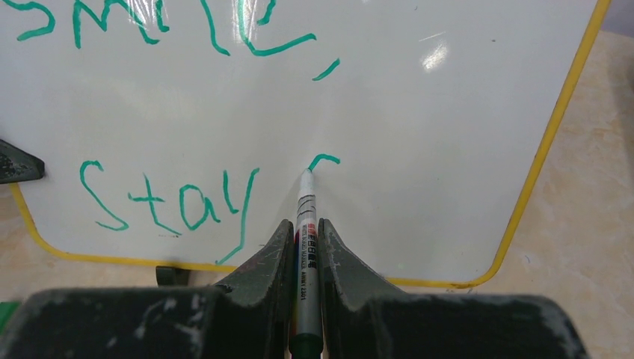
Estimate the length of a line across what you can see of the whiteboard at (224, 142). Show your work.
Real size ≈ 33.6 cm
Edge pixels: (10, 142), (540, 142)
Size in the image = 540 - 10 = 530 px
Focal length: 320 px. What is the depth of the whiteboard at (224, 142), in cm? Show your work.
Depth = focal length · real size / size in the image = 320 · 33.6 / 530 = 20.3 cm
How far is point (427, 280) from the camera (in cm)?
24.7
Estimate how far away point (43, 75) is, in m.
0.188
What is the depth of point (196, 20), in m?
0.172
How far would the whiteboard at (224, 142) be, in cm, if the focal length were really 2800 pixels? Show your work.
Depth = focal length · real size / size in the image = 2800 · 33.6 / 530 = 177.5 cm
